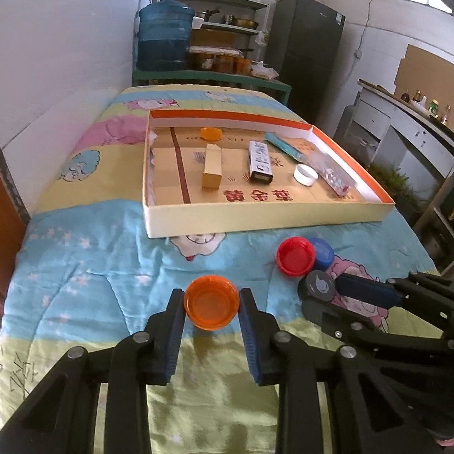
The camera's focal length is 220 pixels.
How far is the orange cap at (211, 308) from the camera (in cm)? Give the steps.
Physical size ≈ 3.2 cm
Edges: (211, 274), (211, 330)
Size in the image = 330 − 274 = 56 px
Distance = focal length × physical size ÷ size in the image = 220 × 3.2 ÷ 56 = 12.6 cm
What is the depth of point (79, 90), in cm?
25.4
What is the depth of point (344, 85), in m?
1.539
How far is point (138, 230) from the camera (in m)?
0.172
